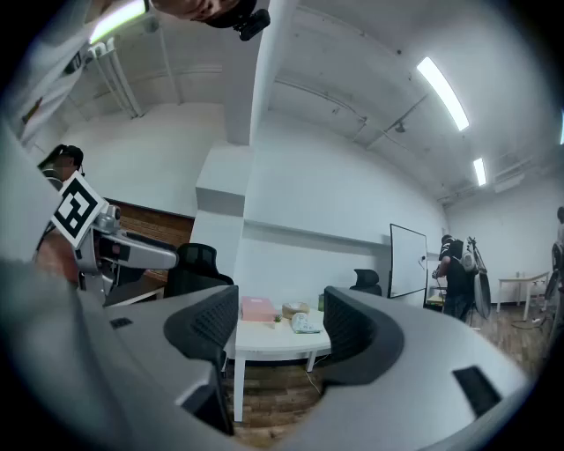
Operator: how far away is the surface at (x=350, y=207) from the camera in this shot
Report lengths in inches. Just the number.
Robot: 55.3
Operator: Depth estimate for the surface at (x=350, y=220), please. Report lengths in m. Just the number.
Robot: 1.359
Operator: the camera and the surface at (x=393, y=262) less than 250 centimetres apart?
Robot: yes
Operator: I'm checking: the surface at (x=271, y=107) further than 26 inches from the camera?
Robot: yes
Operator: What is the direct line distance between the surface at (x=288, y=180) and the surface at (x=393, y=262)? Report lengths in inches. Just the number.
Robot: 58.8
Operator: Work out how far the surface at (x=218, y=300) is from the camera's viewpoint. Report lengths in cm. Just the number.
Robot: 6.9
